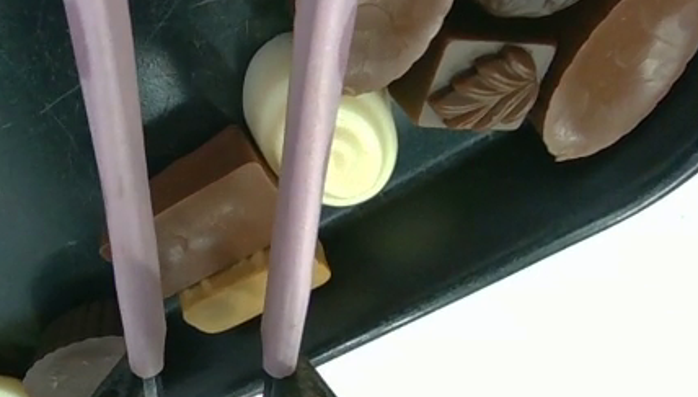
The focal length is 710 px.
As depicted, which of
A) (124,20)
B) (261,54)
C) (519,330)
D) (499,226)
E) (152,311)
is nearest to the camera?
(124,20)

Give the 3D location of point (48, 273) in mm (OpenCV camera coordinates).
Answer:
(-69, 17, 152)

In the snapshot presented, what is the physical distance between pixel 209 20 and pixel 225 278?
51 mm

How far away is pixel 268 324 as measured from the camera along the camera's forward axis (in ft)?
0.374

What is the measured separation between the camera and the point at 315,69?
0.091m

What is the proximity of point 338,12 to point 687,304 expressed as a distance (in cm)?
18.5

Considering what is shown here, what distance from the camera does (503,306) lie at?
0.679 ft

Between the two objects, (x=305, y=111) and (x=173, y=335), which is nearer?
(x=305, y=111)

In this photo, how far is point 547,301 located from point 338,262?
0.254ft

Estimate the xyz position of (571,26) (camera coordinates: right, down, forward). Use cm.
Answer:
(3.6, -2.8, 12.8)

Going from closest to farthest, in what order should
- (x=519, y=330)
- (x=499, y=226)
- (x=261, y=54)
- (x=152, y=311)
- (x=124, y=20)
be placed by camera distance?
(x=124, y=20), (x=152, y=311), (x=261, y=54), (x=499, y=226), (x=519, y=330)

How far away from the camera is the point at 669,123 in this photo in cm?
14.4

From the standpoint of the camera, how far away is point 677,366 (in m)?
0.260

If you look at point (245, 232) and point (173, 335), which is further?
point (173, 335)

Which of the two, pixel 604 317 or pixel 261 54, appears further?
pixel 604 317

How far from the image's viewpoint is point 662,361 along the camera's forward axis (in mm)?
254

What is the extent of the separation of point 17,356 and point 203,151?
82mm

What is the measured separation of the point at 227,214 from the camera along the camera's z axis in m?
0.132

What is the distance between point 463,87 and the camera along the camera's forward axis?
12.7cm

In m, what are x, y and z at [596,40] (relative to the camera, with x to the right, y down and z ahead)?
(0.040, -0.026, 0.128)

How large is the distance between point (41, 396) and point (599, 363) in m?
0.178

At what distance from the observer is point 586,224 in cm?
15.0

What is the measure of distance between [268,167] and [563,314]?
0.400 ft
